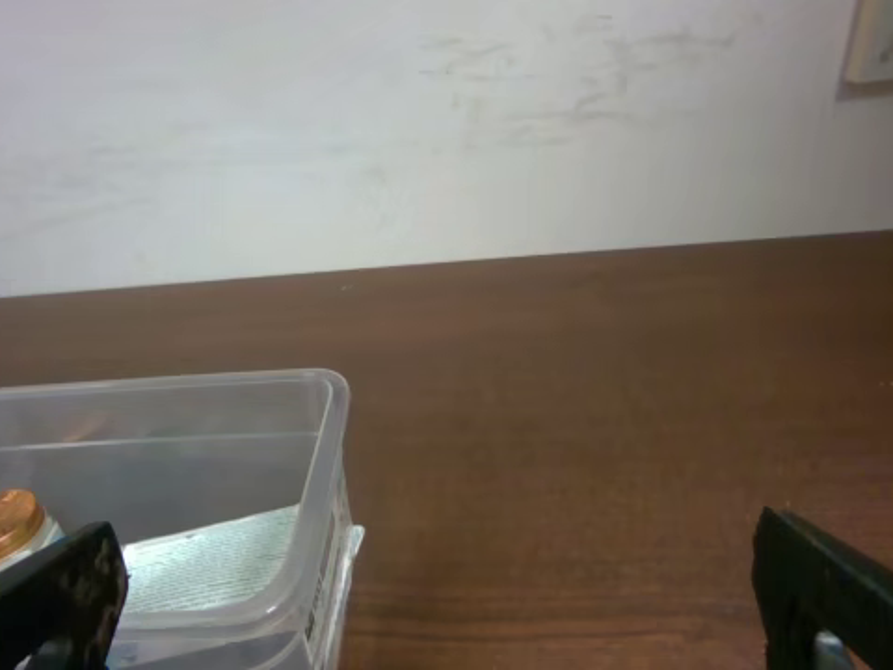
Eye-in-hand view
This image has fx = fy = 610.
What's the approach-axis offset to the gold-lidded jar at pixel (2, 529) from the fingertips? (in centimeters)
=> 14.0 centimeters
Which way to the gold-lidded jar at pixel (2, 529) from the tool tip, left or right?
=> left
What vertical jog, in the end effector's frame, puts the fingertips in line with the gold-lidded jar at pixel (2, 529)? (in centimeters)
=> down by 12.6 centimeters
